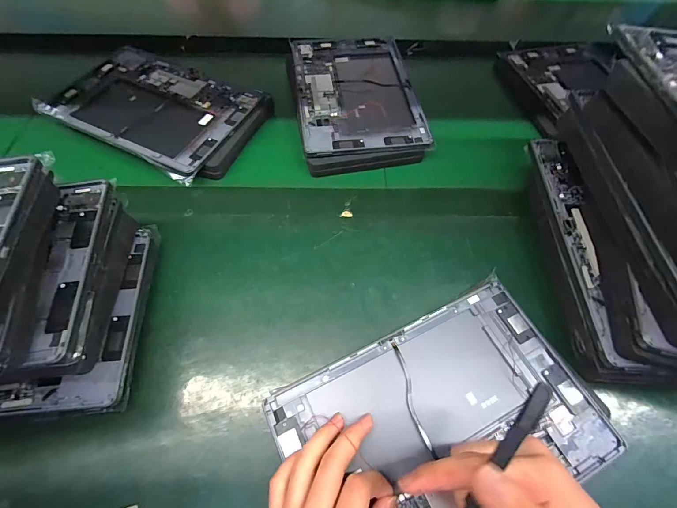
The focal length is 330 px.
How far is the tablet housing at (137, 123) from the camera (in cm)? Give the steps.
Edge pixels: (31, 99), (229, 169)
Physical span: about 30.0 cm
Span in the image = sqrt((229 - 31)^2 + (169 - 99)^2) = 210 px
Depth = focal length * physical span / span in the image = 330 * 30.0 / 210 = 47.1 cm
